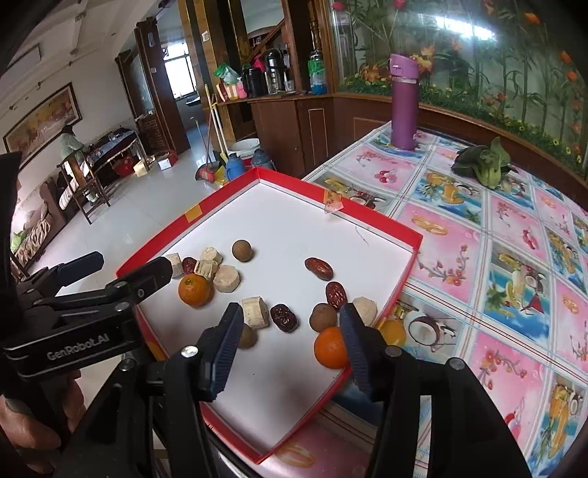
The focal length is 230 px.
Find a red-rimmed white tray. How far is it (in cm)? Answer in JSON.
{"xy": [373, 262], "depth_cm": 23.2}
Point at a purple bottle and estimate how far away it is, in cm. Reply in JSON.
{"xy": [403, 101], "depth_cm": 36.2}
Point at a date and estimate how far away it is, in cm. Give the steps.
Location: (284, 318)
Edge pixels: (273, 306), (294, 330)
Apparent span = √((294 − 273)² + (330 − 306)²) = 32 px
Physical span ≈ 2.7 cm
Depth = focal length × physical span ÷ apparent span = 230 × 2.7 ÷ 32 = 19.4 cm
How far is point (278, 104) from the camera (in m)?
1.275
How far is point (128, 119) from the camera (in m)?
3.152
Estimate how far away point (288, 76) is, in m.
1.307
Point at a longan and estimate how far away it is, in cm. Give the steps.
Location: (322, 317)
Edge pixels: (309, 322), (335, 310)
Apparent span = √((335 − 309)² + (322 − 310)²) = 29 px
Physical span ≈ 2.3 cm
Depth = focal length × physical span ÷ apparent span = 230 × 2.3 ÷ 29 = 18.2 cm
